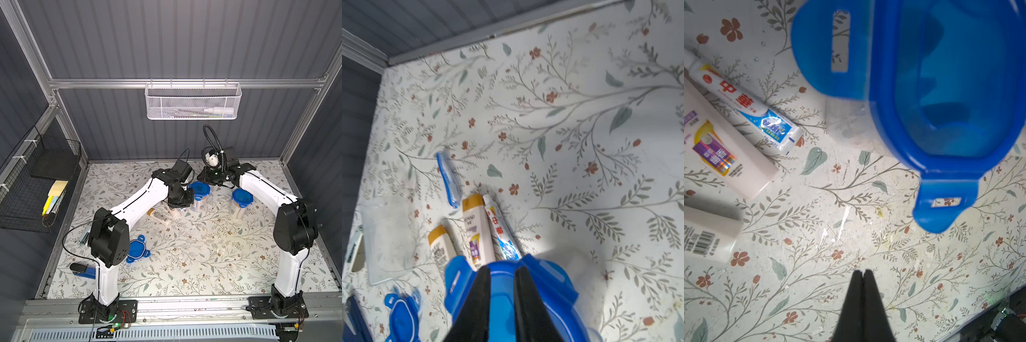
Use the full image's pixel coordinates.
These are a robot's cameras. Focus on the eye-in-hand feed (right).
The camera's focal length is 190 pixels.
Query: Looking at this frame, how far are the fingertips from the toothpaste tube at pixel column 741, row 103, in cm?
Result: The toothpaste tube at pixel column 741, row 103 is 15.7 cm away.
